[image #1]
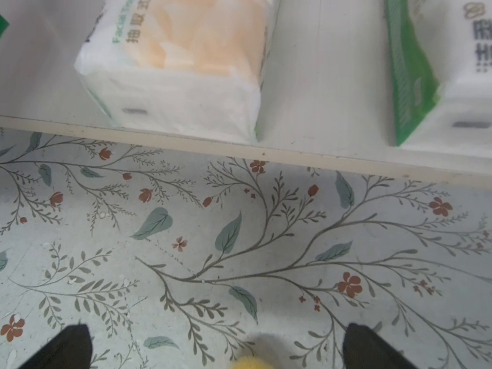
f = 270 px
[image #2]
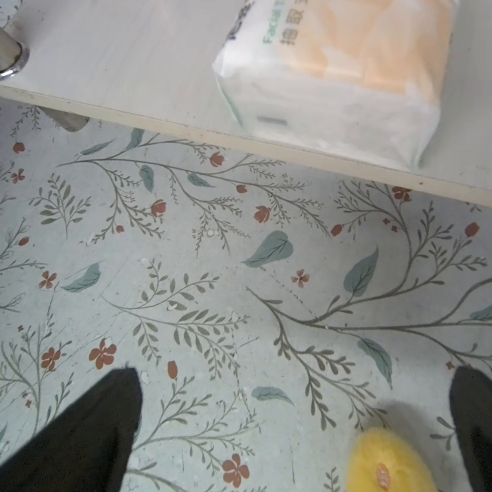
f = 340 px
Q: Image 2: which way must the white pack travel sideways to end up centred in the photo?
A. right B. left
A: B
